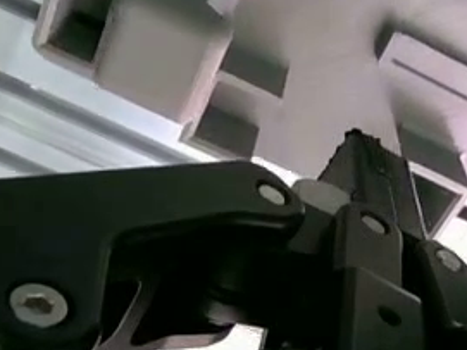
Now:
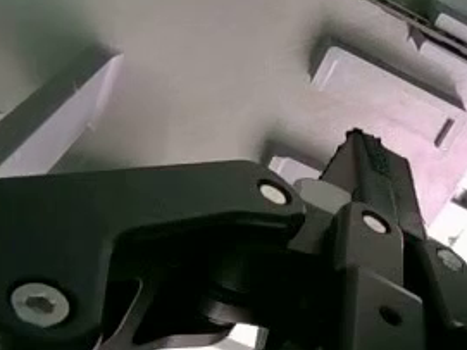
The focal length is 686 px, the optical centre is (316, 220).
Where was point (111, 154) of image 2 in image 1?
[245, 36]
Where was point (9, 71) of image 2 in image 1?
out of view
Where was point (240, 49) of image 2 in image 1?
out of view
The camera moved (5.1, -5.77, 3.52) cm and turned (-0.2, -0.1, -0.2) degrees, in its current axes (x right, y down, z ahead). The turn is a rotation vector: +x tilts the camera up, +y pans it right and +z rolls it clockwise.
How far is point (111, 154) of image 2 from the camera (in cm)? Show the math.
Match in image 1: (245, 36)
Lens distortion: small
With the camera's turn undone = (245, 36) rotated by (0.2, 0.1, 0.2) degrees = (247, 33)
Disparity in x = 247 − 111 = 136 px
Pixels from centre = 247 − 316 = -69 px
Depth = (focal length × move right − pixels from centre × move ahead) / disparity = (686 × 5.1 − (-69) × 3.52) / 136 = (3498.6 − (-242.88)) / 136 = 3741.48 / 136 = 27.5 cm
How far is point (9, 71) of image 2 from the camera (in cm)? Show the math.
Match in image 1: out of view, so can't triangulate
Depth by eye ≈ 25.9 cm
